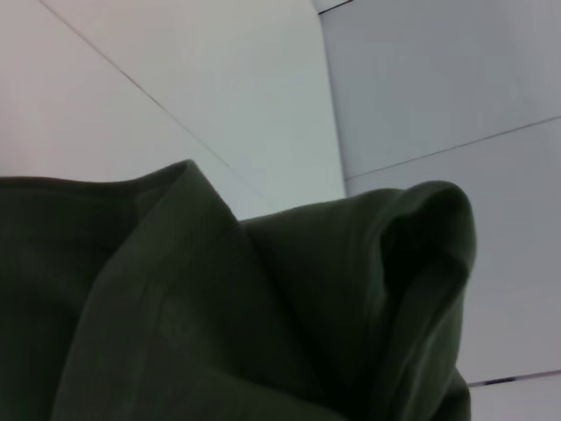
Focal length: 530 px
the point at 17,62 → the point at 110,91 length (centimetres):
7.9
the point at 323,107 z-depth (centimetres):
98.7
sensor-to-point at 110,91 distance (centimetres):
36.2
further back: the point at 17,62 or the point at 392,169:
point at 392,169
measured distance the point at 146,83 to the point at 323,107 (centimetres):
61.4
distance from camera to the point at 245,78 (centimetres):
63.4
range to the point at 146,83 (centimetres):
41.1
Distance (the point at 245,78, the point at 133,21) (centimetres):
22.9
